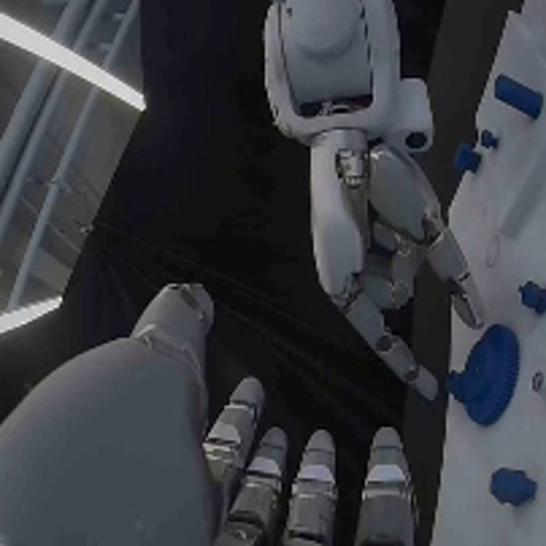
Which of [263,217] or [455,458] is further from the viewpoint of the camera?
[263,217]

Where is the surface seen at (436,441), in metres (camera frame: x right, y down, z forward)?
(0.159, 0.118, 0.321)

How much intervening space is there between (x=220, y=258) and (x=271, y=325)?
0.276m

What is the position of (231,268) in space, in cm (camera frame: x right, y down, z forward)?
(-14.6, -1.3, 127.5)

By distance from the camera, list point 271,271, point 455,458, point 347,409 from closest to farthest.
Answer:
point 455,458 < point 347,409 < point 271,271

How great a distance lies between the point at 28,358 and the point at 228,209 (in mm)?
866

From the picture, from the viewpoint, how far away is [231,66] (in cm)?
140.6

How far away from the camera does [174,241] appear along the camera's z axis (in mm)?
1341

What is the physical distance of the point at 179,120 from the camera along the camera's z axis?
1508 mm

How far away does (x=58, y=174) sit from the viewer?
7.224 ft

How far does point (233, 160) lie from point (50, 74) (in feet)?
4.780

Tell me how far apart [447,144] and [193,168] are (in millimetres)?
1075

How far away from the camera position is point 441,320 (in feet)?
1.310

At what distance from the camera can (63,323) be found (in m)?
1.333

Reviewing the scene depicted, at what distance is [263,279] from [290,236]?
0.152 meters

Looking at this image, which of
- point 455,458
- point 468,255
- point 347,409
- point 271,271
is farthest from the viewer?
point 271,271

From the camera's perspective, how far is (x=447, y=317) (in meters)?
0.389

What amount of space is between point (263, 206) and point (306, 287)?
0.287 meters

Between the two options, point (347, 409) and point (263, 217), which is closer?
point (347, 409)

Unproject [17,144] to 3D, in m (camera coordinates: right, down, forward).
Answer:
(-1.486, -0.675, 1.770)

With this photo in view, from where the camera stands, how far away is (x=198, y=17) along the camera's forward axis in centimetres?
136.7

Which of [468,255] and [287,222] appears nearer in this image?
[468,255]

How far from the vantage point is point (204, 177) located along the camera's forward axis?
1.401 m
